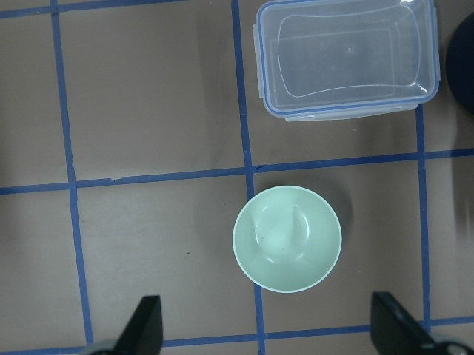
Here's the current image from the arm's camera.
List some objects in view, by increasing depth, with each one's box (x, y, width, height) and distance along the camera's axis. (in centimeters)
clear plastic container: [254, 0, 186, 121], 39.5 cm
light green bowl: [233, 186, 108, 107], 47.5 cm

